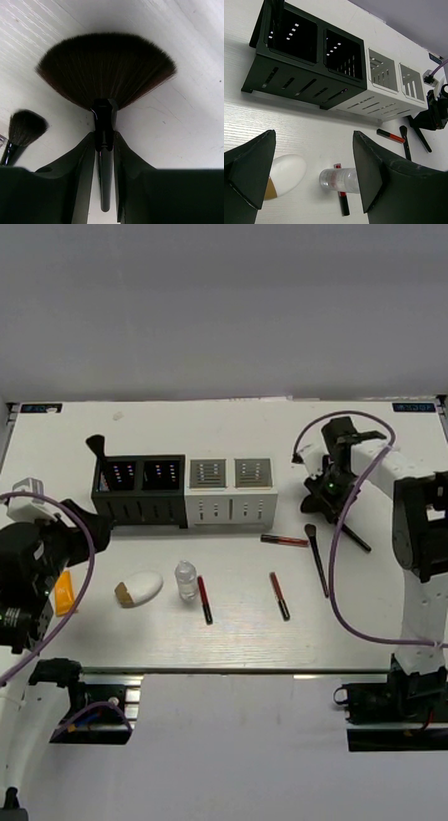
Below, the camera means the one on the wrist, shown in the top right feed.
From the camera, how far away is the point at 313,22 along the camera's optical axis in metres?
0.293

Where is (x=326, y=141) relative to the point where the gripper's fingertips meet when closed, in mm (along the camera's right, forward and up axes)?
(-3, 252, -47)

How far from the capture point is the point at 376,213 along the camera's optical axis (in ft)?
0.292

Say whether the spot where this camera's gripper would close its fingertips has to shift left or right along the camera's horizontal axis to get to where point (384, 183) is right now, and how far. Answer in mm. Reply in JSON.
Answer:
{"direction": "right", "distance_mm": 38}

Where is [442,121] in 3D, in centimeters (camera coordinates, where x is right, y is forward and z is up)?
(28.1, 50.9, -2.6)

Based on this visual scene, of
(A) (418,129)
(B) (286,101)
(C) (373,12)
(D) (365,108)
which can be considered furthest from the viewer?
(C) (373,12)

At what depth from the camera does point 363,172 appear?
11.3 cm

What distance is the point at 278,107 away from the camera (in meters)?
0.356

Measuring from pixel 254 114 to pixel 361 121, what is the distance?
0.875 feet

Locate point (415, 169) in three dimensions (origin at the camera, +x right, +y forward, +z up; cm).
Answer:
(3.1, 7.3, -2.2)

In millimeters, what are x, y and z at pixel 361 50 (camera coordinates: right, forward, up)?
(45, 343, 113)

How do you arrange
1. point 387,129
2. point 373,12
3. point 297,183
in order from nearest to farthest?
point 297,183 < point 387,129 < point 373,12

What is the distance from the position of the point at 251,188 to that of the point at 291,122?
0.890 ft

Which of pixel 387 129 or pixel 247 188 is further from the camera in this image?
pixel 387 129

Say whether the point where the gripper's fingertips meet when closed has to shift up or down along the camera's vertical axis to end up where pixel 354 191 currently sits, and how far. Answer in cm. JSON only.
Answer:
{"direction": "down", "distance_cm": 11.0}

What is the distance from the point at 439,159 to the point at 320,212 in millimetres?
484

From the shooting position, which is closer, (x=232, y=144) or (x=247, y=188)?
(x=247, y=188)

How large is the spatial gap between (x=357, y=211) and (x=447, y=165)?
1.421ft

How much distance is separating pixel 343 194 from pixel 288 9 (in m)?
0.354

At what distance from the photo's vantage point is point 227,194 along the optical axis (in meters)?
0.071

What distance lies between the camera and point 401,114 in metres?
0.459

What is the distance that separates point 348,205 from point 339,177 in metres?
0.118

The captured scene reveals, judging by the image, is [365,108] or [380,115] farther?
[380,115]

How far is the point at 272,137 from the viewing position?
0.454 feet

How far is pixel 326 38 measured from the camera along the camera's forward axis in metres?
0.297

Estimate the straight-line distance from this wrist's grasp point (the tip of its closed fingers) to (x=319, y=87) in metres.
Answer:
0.176

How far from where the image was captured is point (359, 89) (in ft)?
1.047
